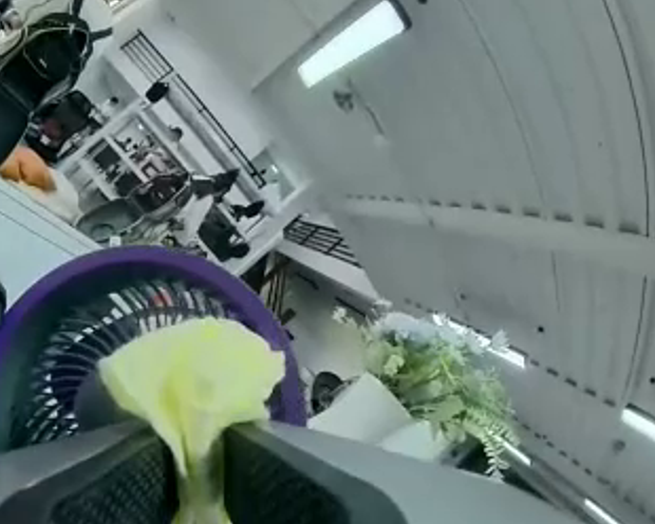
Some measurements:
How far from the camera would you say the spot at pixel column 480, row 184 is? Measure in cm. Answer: Around 259 centimetres
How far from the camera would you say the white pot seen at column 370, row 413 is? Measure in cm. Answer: Around 34 centimetres
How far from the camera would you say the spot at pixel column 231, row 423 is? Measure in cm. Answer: Around 7 centimetres
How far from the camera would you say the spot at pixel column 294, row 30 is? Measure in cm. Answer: Around 251 centimetres
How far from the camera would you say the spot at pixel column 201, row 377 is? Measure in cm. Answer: Around 8 centimetres
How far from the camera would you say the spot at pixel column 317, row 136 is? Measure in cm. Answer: Around 371 centimetres
